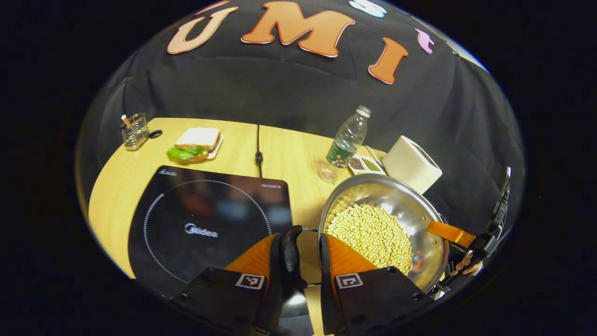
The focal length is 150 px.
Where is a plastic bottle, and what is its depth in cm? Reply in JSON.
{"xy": [347, 140], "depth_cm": 31.6}
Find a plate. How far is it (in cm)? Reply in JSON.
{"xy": [215, 151], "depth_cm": 35.6}
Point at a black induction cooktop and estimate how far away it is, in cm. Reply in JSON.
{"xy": [210, 219], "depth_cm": 18.4}
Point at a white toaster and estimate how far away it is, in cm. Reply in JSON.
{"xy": [413, 163], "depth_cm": 39.9}
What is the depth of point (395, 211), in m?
0.251
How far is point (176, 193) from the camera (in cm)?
19.0
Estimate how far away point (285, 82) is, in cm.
43.5
